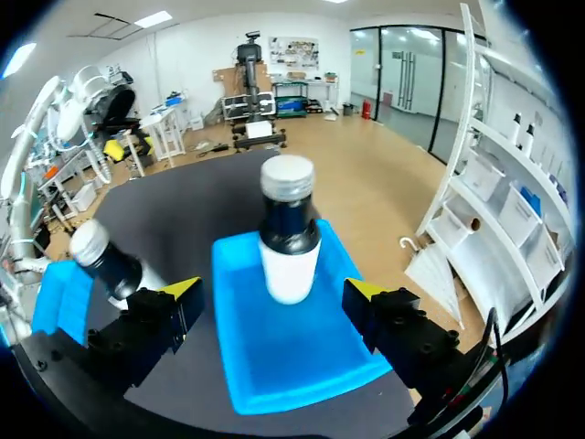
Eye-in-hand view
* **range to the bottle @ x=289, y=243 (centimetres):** 17
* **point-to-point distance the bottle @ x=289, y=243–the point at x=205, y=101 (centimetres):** 418
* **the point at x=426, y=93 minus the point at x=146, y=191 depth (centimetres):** 159
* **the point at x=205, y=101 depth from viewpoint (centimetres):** 325
